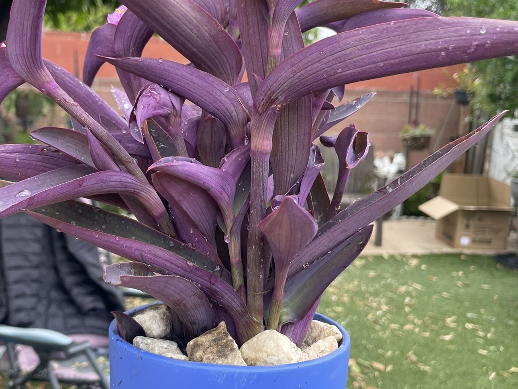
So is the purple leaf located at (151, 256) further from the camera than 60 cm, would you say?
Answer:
No.
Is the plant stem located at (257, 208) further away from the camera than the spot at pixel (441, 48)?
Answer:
Yes.
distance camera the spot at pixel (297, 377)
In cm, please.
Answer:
37.1 cm.
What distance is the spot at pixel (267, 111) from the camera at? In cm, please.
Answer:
36.4 cm.
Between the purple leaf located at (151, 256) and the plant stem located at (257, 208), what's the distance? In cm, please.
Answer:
6.6 cm.
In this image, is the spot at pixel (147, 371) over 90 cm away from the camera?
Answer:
No.
